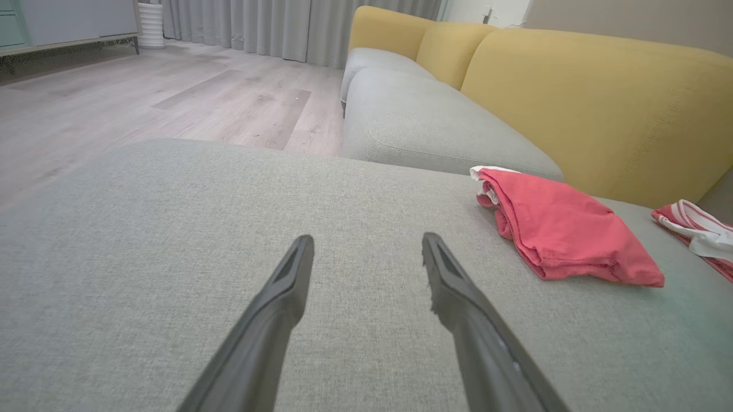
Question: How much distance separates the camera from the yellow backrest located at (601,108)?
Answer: I'd say 70.1 centimeters.

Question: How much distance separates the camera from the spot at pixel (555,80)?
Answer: I'd say 87.5 centimeters.

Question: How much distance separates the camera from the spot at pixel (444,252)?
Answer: I'd say 9.1 centimeters.

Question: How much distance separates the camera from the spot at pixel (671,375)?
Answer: I'd say 21.1 centimeters.

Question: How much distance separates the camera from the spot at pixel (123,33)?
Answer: I'd say 210.4 centimeters.

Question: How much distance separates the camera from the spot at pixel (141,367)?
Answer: I'd say 15.6 centimeters.

